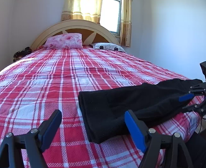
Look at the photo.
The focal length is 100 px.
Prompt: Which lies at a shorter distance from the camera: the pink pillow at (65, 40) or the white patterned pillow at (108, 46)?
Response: Going with the pink pillow.

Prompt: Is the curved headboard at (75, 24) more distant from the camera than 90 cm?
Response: yes

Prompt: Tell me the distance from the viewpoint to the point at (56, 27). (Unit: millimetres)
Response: 1385 mm from the camera.

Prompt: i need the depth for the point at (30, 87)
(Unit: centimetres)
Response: The depth is 24.7 cm.

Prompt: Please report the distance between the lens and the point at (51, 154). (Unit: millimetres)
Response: The depth is 104 mm.

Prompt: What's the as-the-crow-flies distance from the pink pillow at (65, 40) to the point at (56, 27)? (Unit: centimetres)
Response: It comes to 55.1 cm.

